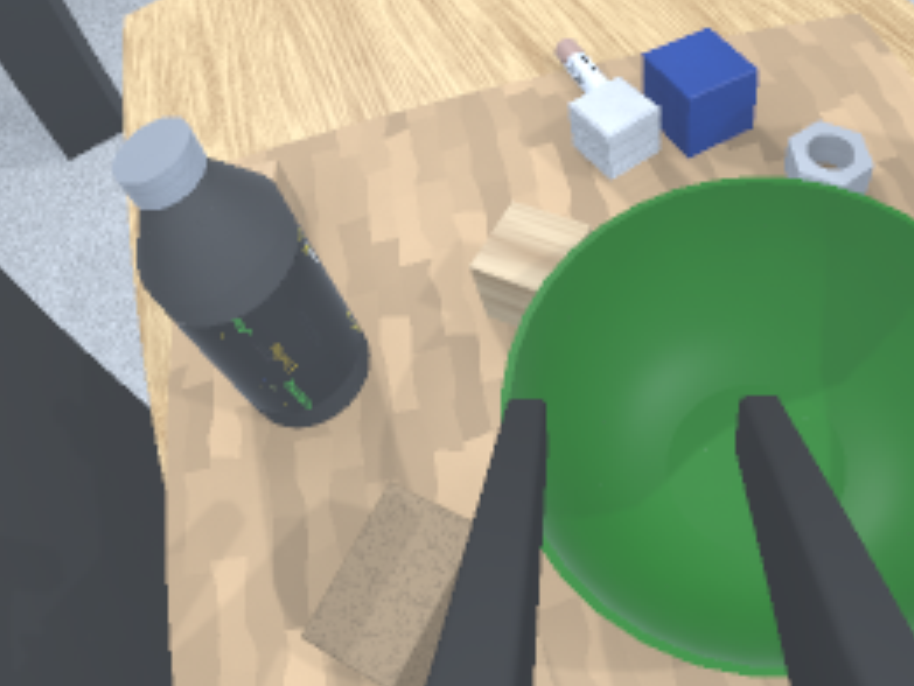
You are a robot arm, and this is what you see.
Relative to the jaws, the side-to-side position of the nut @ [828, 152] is 114 mm right.
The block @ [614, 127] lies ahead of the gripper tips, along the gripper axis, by 245 mm.
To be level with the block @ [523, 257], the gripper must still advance 179 mm.
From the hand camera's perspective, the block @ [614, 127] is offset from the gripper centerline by 4 mm up.
